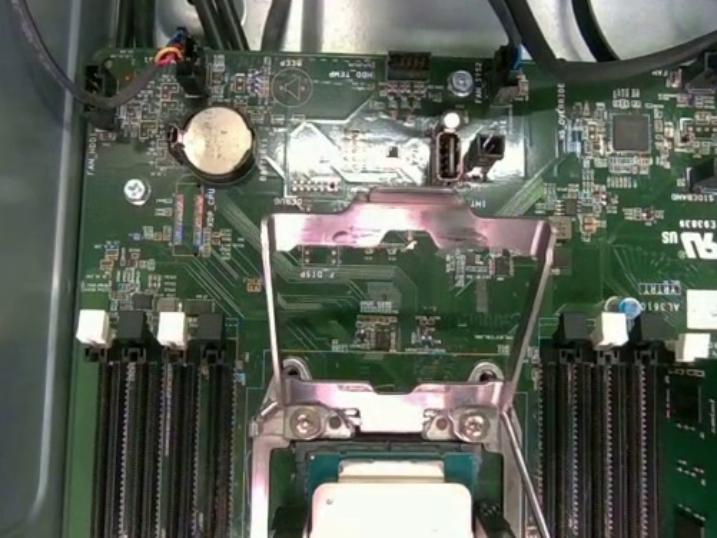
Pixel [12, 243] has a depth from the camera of 14 centimeters.
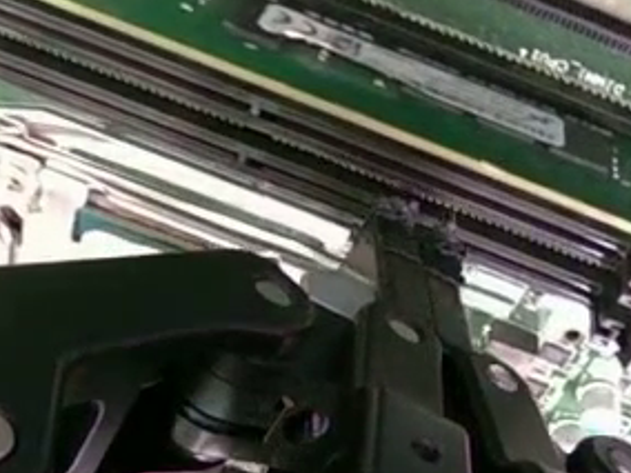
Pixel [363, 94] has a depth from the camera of 13 centimeters.
